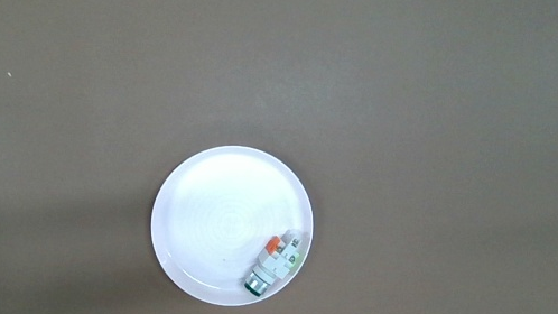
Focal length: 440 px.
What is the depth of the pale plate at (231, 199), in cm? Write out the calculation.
True span ≈ 18.4 cm
Opposite edges: (151, 225), (312, 225)
Span in pixels = 312 - 151 = 161 px
Depth = focal length · true span / span in pixels = 440 · 18.4 / 161 = 50.3 cm
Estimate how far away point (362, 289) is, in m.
0.53
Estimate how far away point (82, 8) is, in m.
0.47
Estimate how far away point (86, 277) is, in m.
0.51
